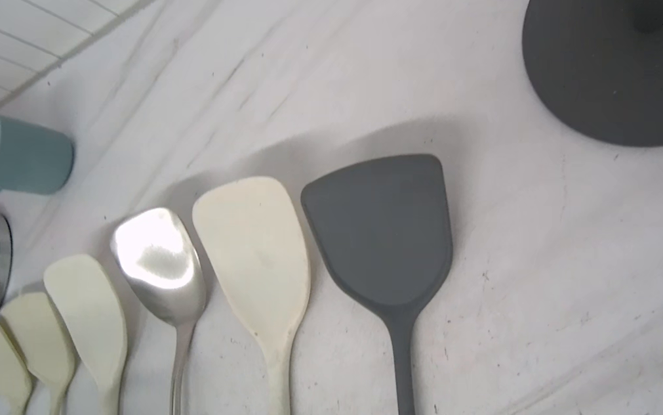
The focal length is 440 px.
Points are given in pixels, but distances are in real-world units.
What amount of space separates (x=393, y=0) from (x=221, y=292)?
261 mm

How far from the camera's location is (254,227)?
334mm

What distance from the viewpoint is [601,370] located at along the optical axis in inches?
8.39

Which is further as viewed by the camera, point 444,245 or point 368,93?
point 368,93

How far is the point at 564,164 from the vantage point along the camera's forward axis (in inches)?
9.43

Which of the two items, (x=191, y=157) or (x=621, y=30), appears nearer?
(x=621, y=30)

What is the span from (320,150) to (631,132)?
216mm

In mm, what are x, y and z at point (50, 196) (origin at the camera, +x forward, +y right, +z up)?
(585, -330, 13)

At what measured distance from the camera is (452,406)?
259 mm

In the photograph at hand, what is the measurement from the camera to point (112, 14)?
60.1 cm

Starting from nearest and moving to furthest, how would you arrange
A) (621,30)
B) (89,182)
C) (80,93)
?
(621,30) → (89,182) → (80,93)

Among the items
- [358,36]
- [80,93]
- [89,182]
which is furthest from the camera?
[80,93]

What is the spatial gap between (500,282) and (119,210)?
402 mm

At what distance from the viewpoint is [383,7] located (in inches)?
13.20

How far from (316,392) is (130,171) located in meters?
0.306

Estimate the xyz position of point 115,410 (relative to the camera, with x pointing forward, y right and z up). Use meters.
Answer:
(0.441, -0.193, -0.173)

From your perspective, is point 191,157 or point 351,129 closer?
point 351,129

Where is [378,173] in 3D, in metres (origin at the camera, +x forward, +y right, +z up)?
(0.270, 0.030, 0.020)

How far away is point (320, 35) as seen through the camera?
36.9 centimetres

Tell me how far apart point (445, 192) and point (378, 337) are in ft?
0.344

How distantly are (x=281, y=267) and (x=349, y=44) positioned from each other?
6.69 inches

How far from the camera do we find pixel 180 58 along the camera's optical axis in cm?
47.7

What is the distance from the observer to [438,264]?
0.260 metres
